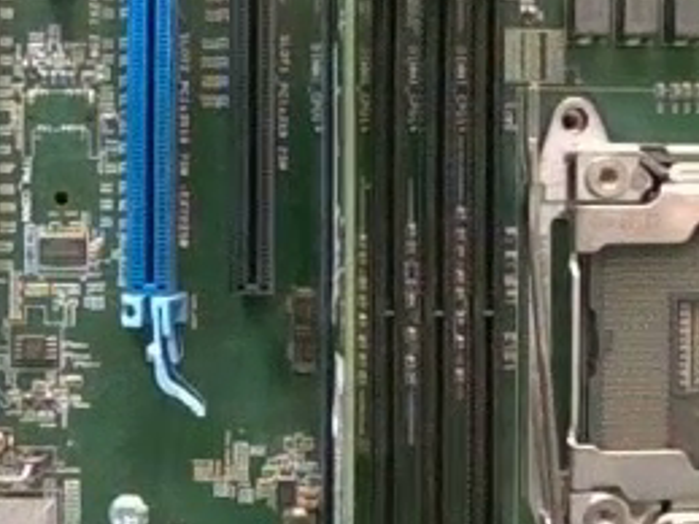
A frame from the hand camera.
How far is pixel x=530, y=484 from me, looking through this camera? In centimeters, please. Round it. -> ~22 cm
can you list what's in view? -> there's a green circuit board with a blue slot and its latch, black slots, a metal cpu socket frame and lots of small components.
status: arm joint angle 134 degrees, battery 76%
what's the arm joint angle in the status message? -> the arm joint angle is 134 degrees.
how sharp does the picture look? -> it's a bit soft and blurry, so the small printed text is hard to read.
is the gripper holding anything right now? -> no gripper is visible in the photo, and nothing is seen being held.
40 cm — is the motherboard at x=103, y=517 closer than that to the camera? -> yes
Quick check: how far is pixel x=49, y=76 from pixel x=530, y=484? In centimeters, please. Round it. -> ~13 cm
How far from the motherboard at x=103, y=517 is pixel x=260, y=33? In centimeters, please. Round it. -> ~11 cm
